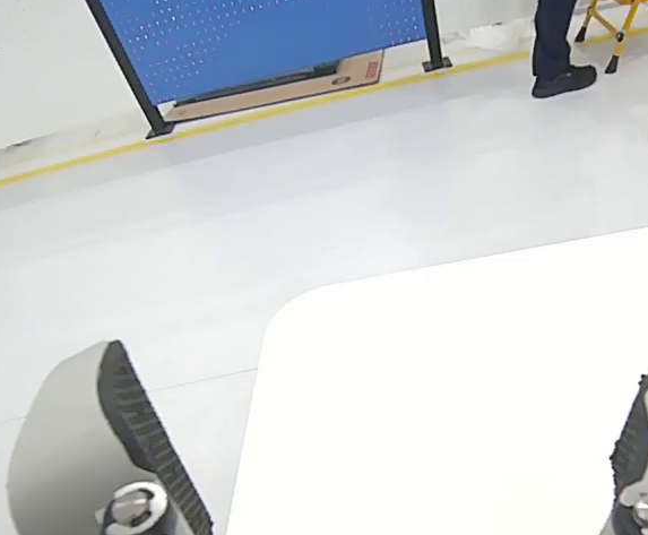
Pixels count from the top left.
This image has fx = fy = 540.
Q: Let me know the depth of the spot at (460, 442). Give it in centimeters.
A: 30.2 centimeters
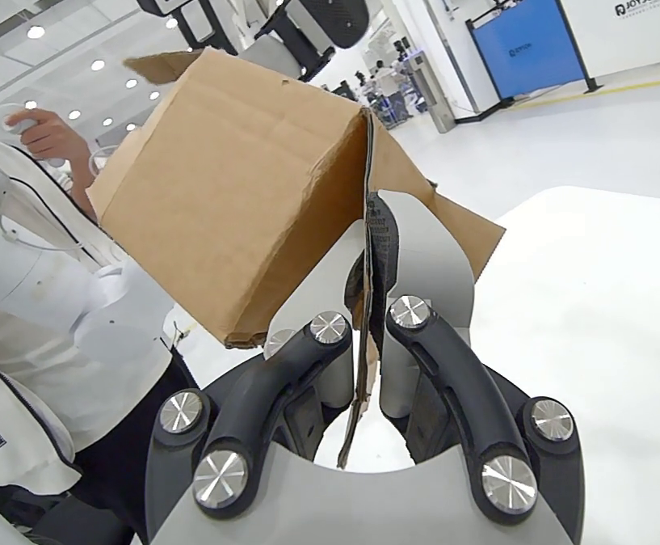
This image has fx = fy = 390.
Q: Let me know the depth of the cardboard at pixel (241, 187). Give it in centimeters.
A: 12.5 centimeters
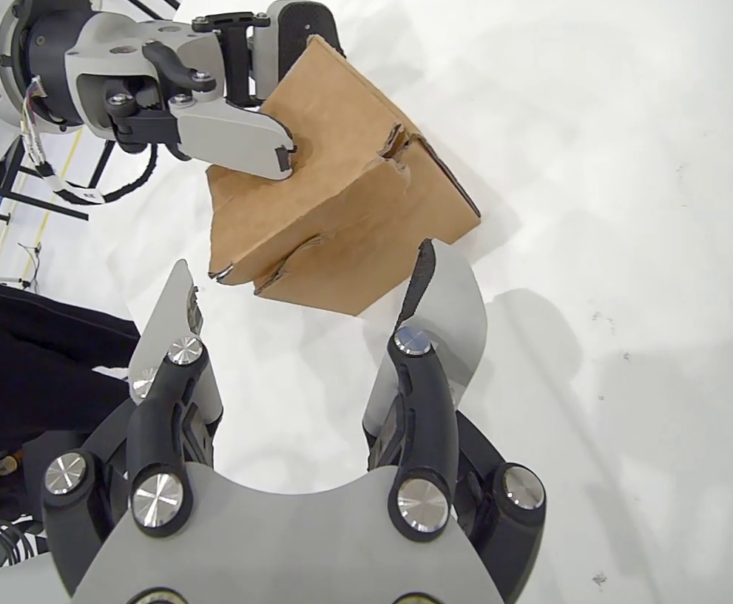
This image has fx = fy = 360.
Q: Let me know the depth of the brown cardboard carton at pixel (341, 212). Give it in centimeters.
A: 12.3 centimeters
